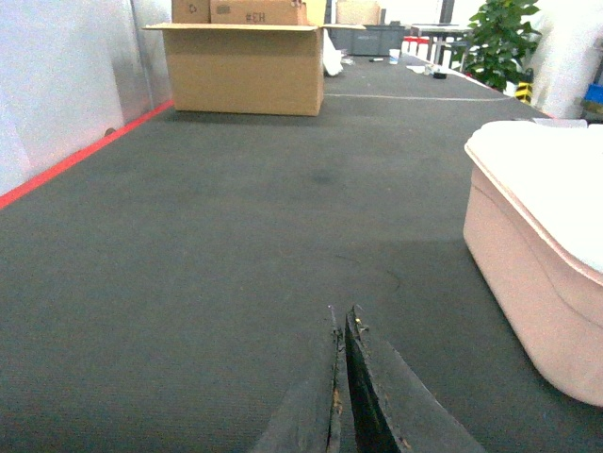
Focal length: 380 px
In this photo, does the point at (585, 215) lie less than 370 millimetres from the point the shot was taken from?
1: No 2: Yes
2
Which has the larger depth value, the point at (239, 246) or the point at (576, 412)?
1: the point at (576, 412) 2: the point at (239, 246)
2
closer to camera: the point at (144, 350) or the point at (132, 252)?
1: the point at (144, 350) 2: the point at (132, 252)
1
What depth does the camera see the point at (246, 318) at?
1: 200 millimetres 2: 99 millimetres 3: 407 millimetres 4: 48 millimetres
3
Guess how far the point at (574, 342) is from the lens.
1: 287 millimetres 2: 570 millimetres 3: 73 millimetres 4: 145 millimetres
1
